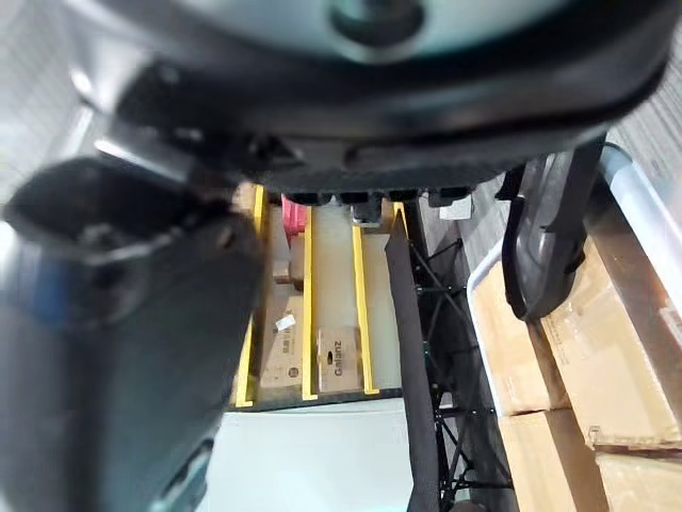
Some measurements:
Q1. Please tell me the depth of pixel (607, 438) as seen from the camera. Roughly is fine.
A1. approx. 35 centimetres

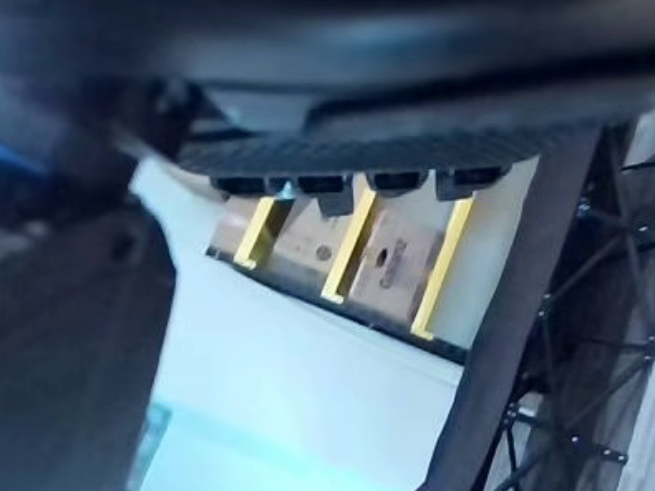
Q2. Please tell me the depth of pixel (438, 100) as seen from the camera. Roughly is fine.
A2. approx. 6 centimetres

